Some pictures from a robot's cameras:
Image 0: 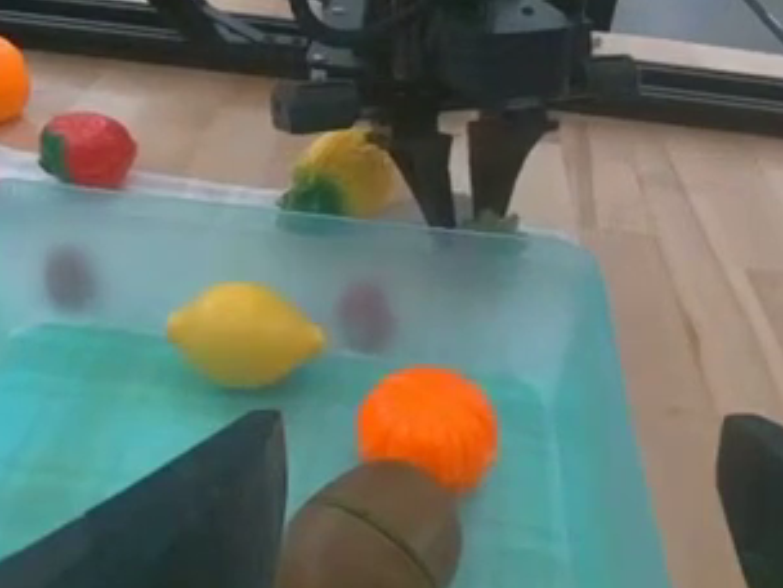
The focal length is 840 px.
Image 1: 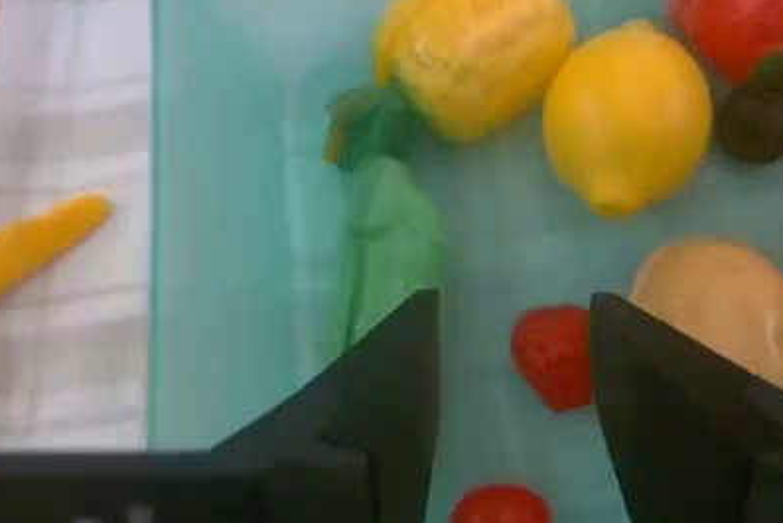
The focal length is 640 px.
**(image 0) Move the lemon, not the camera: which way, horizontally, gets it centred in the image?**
Right

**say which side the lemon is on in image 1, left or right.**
Right

